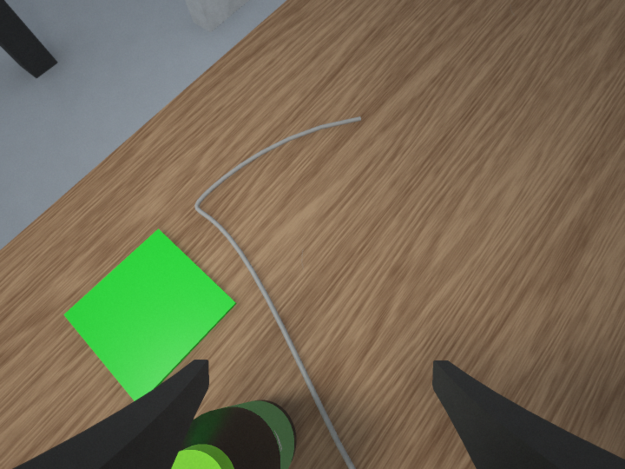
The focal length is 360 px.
Prompt: Of the tile @ (x=149, y=313) and the bottle @ (x=240, y=439), which is a longer way from the camera?
A. the bottle
B. the tile
Response: B

Prompt: how far is the bottle @ (x=240, y=439) from the tile @ (x=149, y=313) in real life
A. 6.5 inches
B. 9.8 inches
Response: A

Prompt: How much distance separates the camera from the spot at (x=296, y=123)?
A. 28.0 inches
B. 13.9 inches
Response: B

Prompt: Can you tell how far the spot at (x=234, y=335) is from the camera?
A. 11.0 inches
B. 21.0 inches
C. 5.7 inches
Response: A

Prompt: Depth estimate for the spot at (x=24, y=205), please.
A. 75.6 inches
B. 222.8 inches
C. 129.8 inches
D. 44.0 inches
Response: D

Prompt: From the camera's viewpoint, is the spot at (x=376, y=28) closer in than the spot at (x=270, y=366)?
A. No
B. Yes
Response: A

Prompt: The spot at (x=564, y=156) — depth?
A. 6.7 inches
B. 12.7 inches
Response: B

